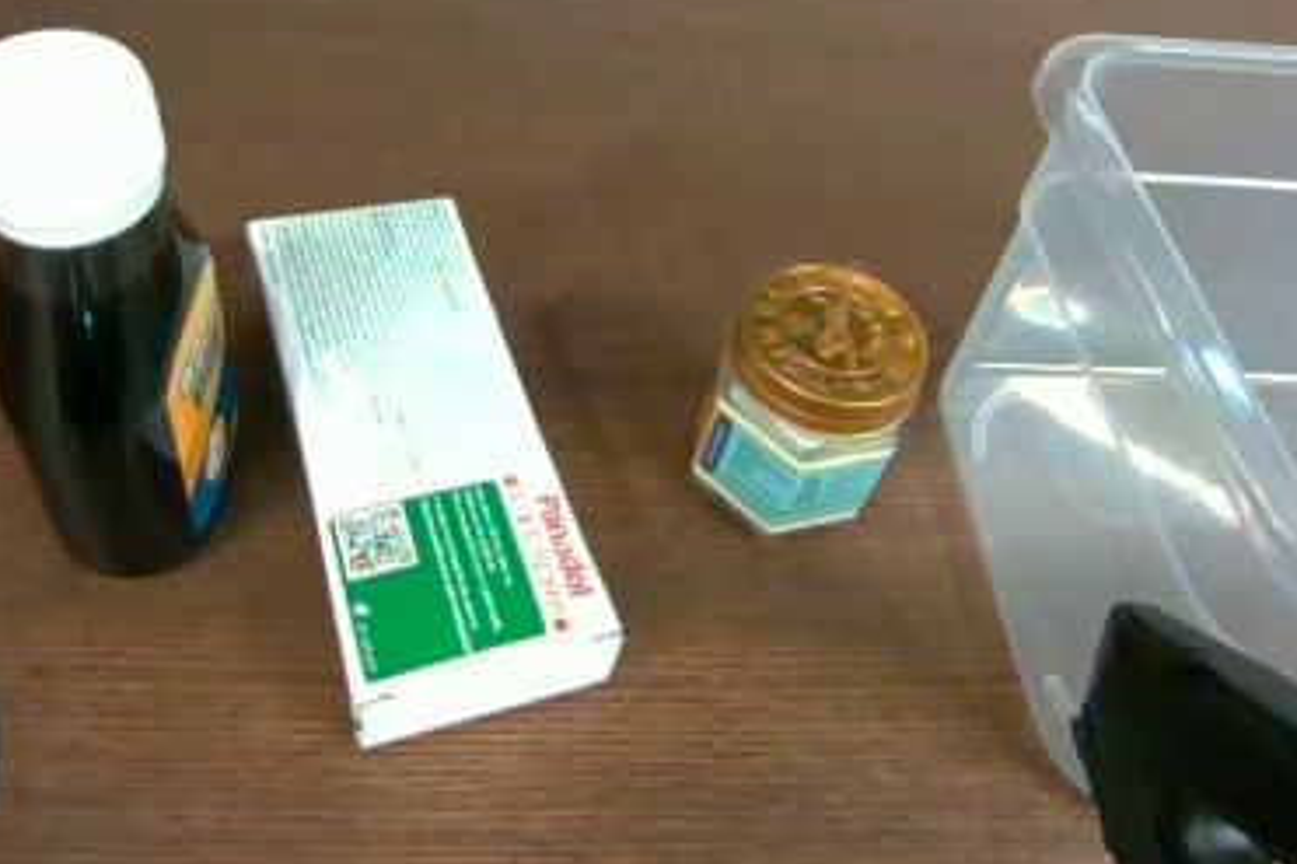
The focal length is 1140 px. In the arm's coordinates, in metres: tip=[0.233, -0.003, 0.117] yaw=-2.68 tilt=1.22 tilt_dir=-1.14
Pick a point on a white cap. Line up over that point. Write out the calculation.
White cap: pixel (50, 99)
Going straight down, the gripper lands: below the picture
Error right in the picture ≈ -0.074 m
Error up in the picture ≈ 0.096 m
Picture right, in the arm's axes = (cos(yaw), sin(yaw)) = (cos(-2.68), sin(-2.68)) = (-0.895, -0.445)
Picture up, in the arm's axes = (-sin(yaw), cos(yaw)) = (0.445, -0.895)
Move = error right × picture right + error up × picture up = -0.074 × (-0.895, -0.445) + 0.096 × (0.445, -0.895) = (0.109, -0.053) m
Goal = tip + move = (0.233, -0.003) + (0.109, -0.053) = (0.342, -0.056) m
Length of the move = √(0.109² + (-0.053)²) = 0.121 m
Lined up before the move (within 0.02 m)? 0.121 ≥ 0.02, so no
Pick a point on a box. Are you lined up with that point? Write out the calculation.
Box: pixel (480, 631)
Going straight down, the gripper lands: below the picture
Error right in the picture ≈ -0.001 m
Error up in the picture ≈ 0.055 m
Picture right, in the arm's axes = (cos(yaw), sin(yaw)) = (cos(-2.68), sin(-2.68)) = (-0.895, -0.445)
Picture up, in the arm's axes = (-sin(yaw), cos(yaw)) = (0.445, -0.895)
Move = error right × picture right + error up × picture up = -0.001 × (-0.895, -0.445) + 0.055 × (0.445, -0.895) = (0.025, -0.049) m
Goal = tip + move = (0.233, -0.003) + (0.025, -0.049) = (0.258, -0.052) m
Length of the move = √(0.025² + (-0.049)²) = 0.055 m
Lined up (within 0.02 m)? 0.055 ≥ 0.02, so no
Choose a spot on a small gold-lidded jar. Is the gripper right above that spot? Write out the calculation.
Small gold-lidded jar: pixel (819, 372)
Going straight down, the gripper lands: below the picture
Error right in the picture ≈ 0.063 m
Error up in the picture ≈ 0.103 m
Picture right, in the arm's axes = (cos(yaw), sin(yaw)) = (cos(-2.68), sin(-2.68)) = (-0.895, -0.445)
Picture up, in the arm's axes = (-sin(yaw), cos(yaw)) = (0.445, -0.895)
Move = error right × picture right + error up × picture up = 0.063 × (-0.895, -0.445) + 0.103 × (0.445, -0.895) = (-0.011, -0.120) m
Goal = tip + move = (0.233, -0.003) + (-0.011, -0.120) = (0.222, -0.123) m
Length of the move = √((-0.011)² + (-0.120)²) = 0.121 m
Lined up (within 0.02 m)? 0.121 ≥ 0.02, so no
